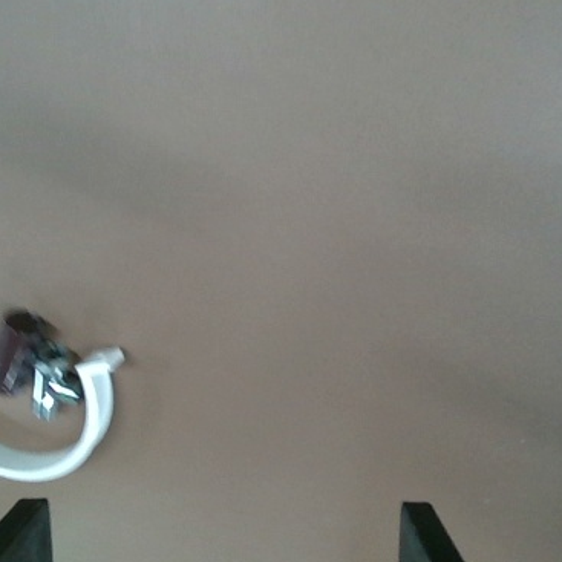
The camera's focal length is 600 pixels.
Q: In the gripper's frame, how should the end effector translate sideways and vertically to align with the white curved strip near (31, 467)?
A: left by 17.9 centimetres, down by 9.5 centimetres
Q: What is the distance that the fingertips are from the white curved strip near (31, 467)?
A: about 37.1 centimetres
